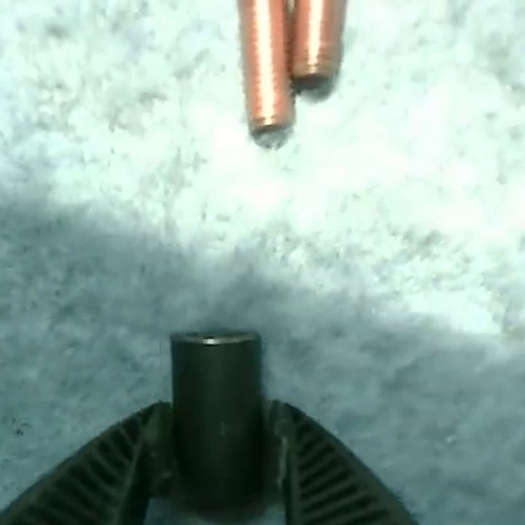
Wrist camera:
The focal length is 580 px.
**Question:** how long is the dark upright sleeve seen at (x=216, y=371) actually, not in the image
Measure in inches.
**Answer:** 1.4 in.

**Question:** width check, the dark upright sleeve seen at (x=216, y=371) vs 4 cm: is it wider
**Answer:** no

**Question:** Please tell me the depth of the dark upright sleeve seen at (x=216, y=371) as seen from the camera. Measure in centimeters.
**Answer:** The dark upright sleeve seen at (x=216, y=371) sits about 10.8 cm away.

